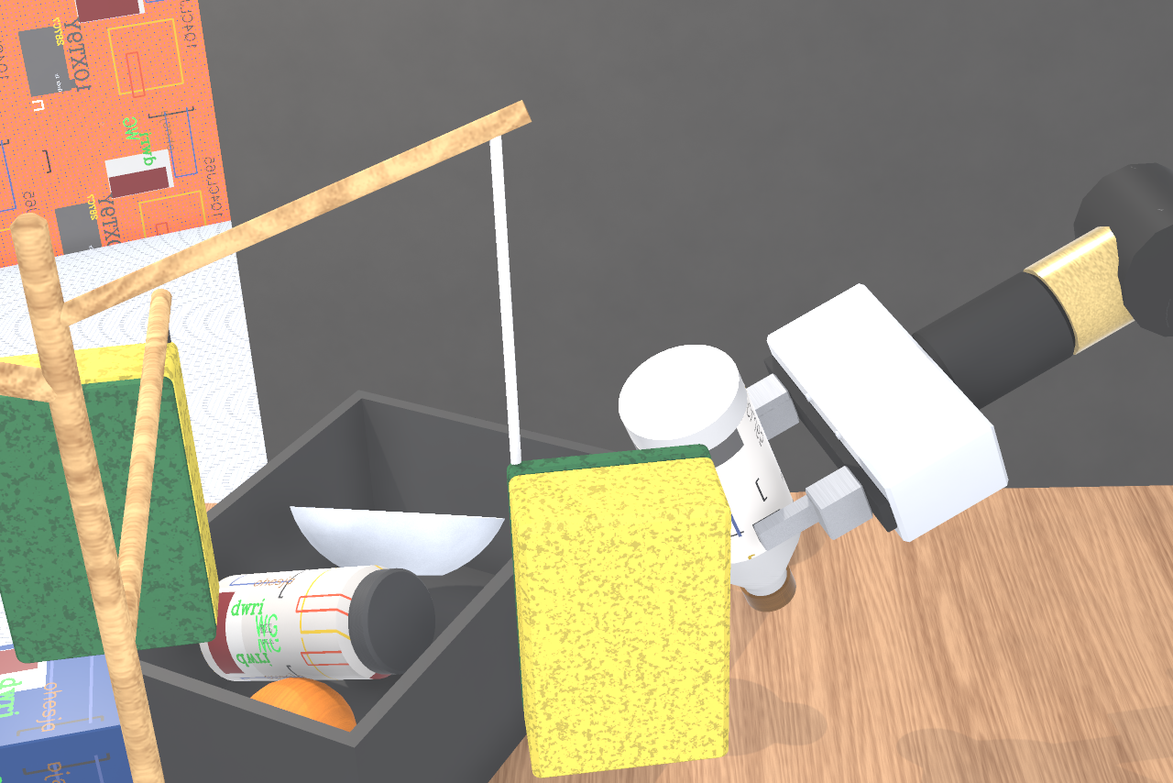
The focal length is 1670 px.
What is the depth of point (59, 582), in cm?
61.6
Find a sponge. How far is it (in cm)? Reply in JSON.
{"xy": [621, 608], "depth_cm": 43.9}
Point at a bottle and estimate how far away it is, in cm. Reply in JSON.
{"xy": [738, 446], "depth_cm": 83.4}
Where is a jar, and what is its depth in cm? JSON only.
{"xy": [321, 624], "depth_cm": 92.3}
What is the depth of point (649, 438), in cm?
82.3
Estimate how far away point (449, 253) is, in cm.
142.7
